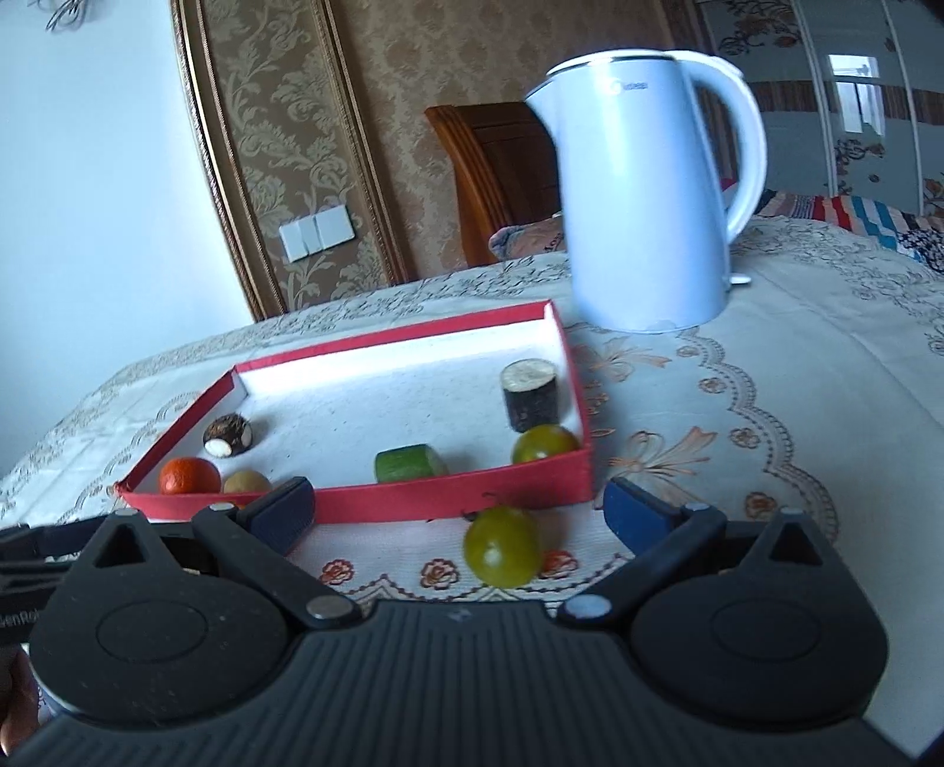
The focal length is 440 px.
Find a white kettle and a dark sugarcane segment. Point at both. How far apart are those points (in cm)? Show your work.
White kettle: pixel (650, 230), depth ≈ 30.7 cm
Dark sugarcane segment: pixel (529, 382), depth ≈ 24.4 cm
Difference in the image plane ≈ 15.9 cm
Depth difference = 30.7 − 24.4 = 6.3 cm
Distance = √(difference in the image plane² + depth difference²) = √(15.9² + 6.3²) = 17.1 cm
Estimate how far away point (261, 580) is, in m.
0.061
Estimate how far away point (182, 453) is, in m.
0.316
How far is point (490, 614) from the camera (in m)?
0.055
